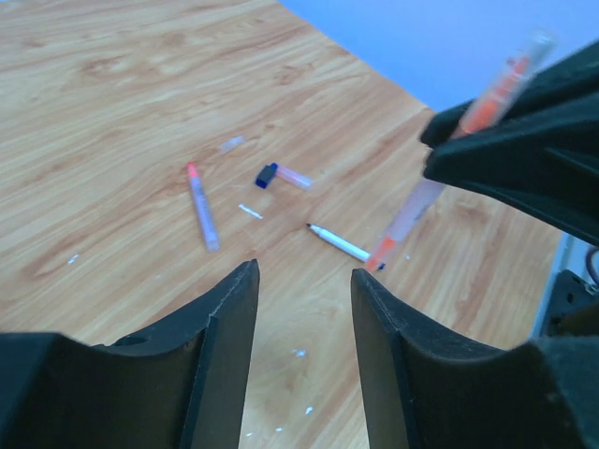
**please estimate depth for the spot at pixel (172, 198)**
34.6 cm

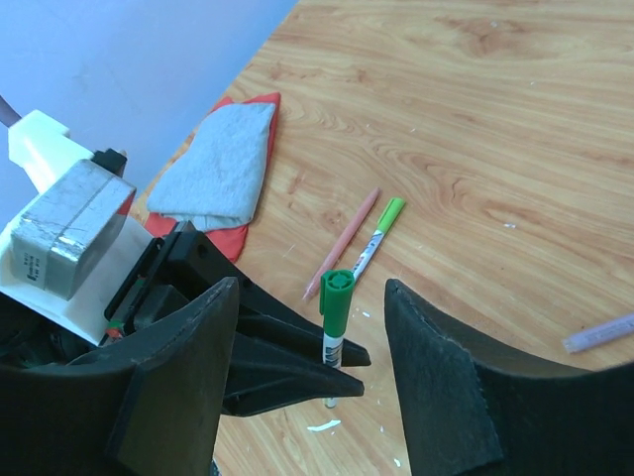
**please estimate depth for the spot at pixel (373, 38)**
56.0 cm

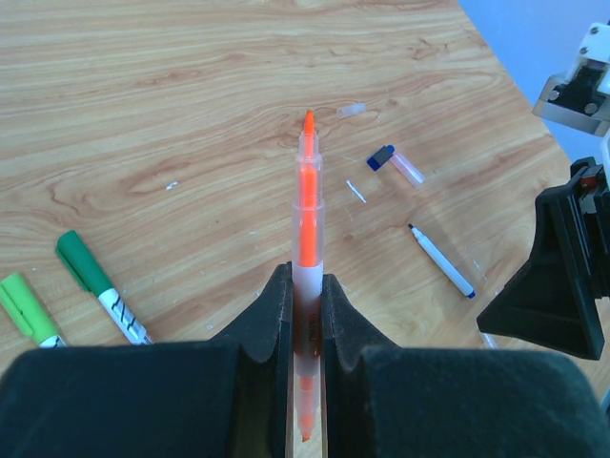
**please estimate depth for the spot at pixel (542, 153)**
50.1 cm

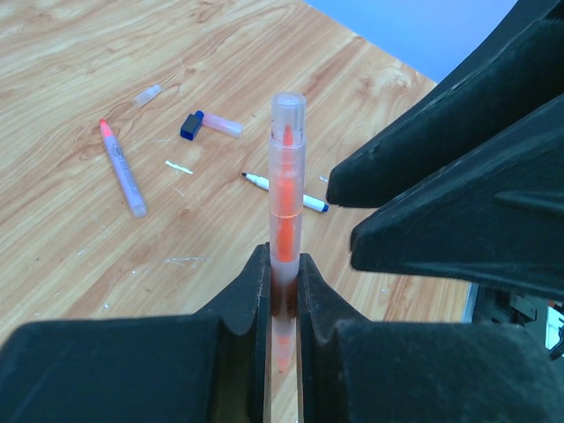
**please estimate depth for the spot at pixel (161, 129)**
32.8 cm

